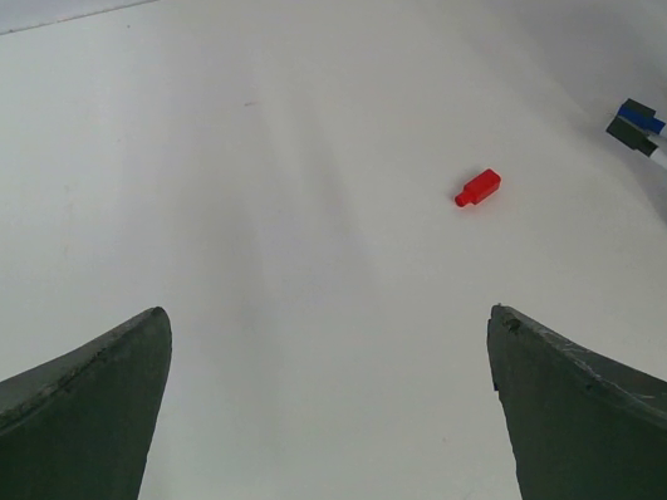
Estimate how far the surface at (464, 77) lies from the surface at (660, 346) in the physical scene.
9.9 inches

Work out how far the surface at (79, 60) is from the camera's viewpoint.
It's 18.9 inches away.

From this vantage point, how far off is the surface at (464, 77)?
Somewhere near 17.4 inches.

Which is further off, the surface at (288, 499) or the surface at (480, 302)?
The surface at (480, 302) is further.

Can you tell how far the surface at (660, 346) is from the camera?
Roughly 12.2 inches.

